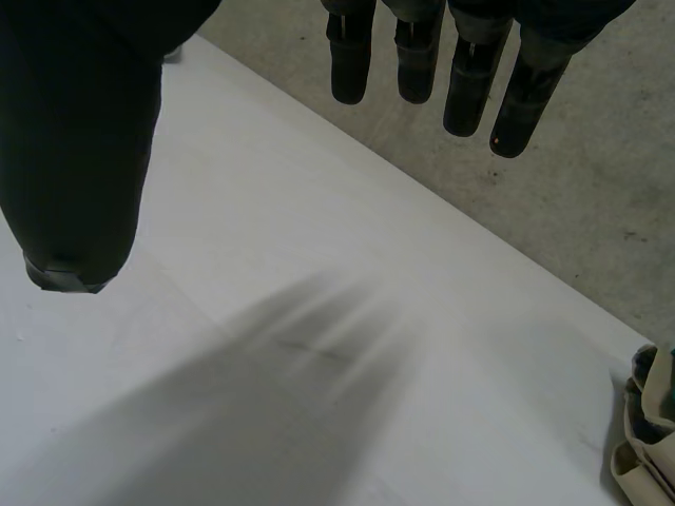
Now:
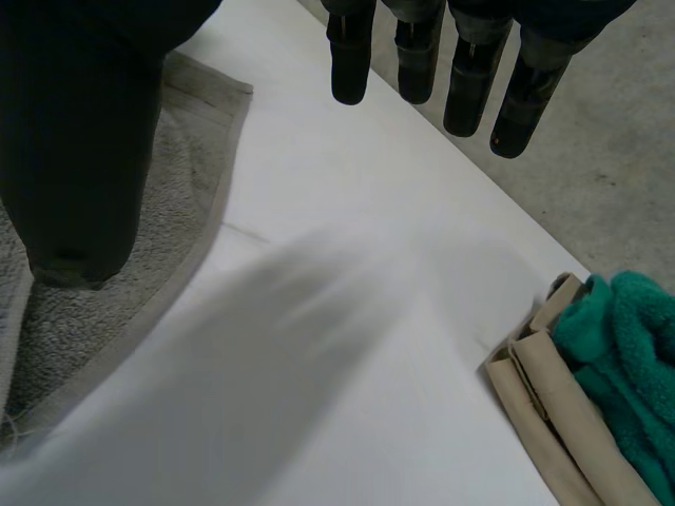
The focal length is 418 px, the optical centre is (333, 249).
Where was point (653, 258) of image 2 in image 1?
out of view
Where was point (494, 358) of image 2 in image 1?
[619, 465]
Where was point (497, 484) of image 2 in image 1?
out of view
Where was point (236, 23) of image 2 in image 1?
[251, 125]
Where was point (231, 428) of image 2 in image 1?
out of view
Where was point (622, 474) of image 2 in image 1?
out of view
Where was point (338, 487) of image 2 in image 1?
out of view
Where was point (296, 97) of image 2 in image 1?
[324, 190]
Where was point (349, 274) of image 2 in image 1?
[435, 383]
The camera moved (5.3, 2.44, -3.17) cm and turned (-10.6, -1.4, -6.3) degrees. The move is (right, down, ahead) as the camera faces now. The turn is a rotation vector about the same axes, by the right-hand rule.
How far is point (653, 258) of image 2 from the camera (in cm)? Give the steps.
Same point in image 1: out of view, so can't triangulate
Depth ≈ 58.6 cm
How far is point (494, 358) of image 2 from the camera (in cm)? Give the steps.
Same point in image 1: (619, 465)
Lens distortion: small
With the camera's turn undone = (619, 465) rotated by (10.6, 1.4, 6.3) degrees = (591, 405)
Disparity in x = 591 − 494 = 97 px
Pixels from centre = 591 − 333 = 258 px
Depth = (focal length × move right − pixels from centre × move ahead) / disparity = (418 × 5.3 − 258 × (-3.17)) / 97 = (2215.4 − (-817.86)) / 97 = 3033.26 / 97 = 31.3 cm
